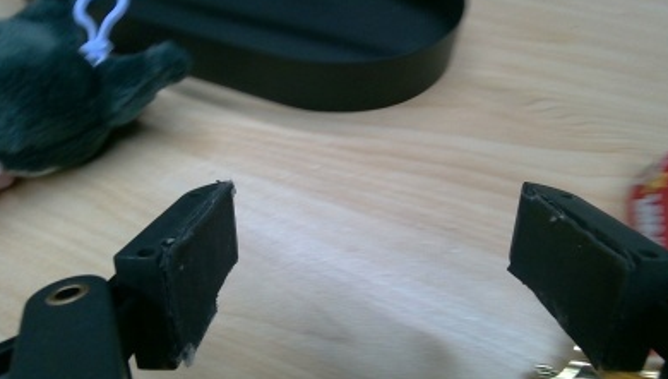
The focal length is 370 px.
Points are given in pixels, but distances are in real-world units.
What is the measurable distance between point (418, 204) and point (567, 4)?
0.233m

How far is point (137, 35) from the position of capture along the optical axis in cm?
19.9

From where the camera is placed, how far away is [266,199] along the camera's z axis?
0.516 ft

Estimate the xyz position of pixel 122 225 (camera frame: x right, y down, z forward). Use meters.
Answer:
(-0.084, 0.014, 0.149)

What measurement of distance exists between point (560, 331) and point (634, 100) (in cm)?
15.6

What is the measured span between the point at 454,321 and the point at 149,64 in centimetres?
15.8

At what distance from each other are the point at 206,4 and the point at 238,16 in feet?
0.093

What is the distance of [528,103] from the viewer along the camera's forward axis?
20.0cm

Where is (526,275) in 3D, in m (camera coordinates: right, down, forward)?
(0.046, 0.020, 0.087)

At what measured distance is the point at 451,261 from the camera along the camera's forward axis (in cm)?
14.1

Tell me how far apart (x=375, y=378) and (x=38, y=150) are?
14.8 centimetres

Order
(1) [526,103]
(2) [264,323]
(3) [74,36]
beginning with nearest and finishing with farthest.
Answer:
(2) [264,323] → (3) [74,36] → (1) [526,103]

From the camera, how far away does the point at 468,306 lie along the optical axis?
0.427 ft

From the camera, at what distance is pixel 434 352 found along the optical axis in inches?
4.75

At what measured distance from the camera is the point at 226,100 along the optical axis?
196 mm

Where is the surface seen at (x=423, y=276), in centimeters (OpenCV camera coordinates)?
(3.3, 3.2, 13.7)

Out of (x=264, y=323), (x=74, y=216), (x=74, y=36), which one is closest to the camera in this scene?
(x=264, y=323)

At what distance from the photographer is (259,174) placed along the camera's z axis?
166 millimetres

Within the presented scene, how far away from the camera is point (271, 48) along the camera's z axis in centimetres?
22.2

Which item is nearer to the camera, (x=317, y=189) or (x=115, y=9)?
(x=317, y=189)

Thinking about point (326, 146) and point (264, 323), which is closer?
point (264, 323)

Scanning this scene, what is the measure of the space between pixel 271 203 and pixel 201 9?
16.7 centimetres
